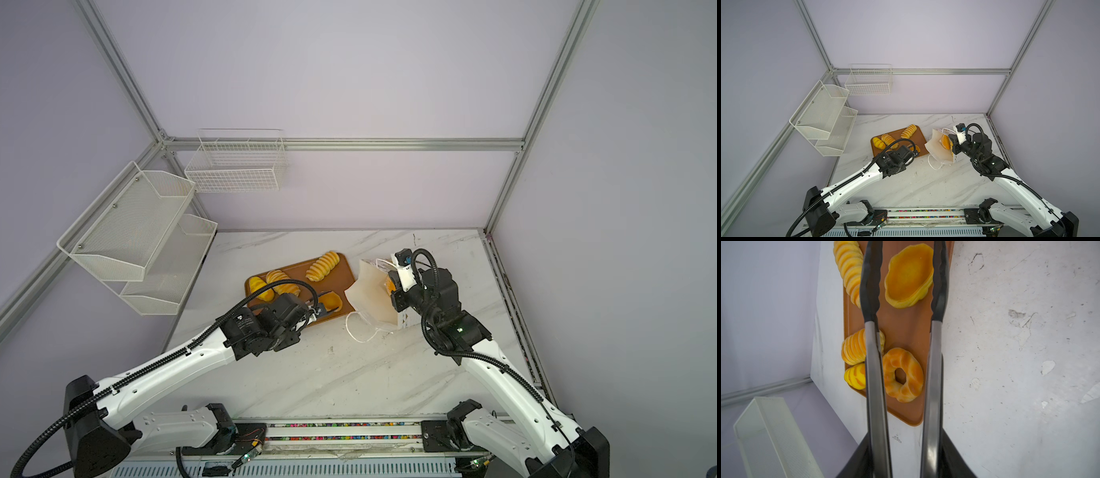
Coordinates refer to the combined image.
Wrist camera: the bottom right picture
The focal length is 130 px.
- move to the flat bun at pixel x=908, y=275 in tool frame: 6 millimeters to the right, 101 millimeters up and 176 millimeters forward
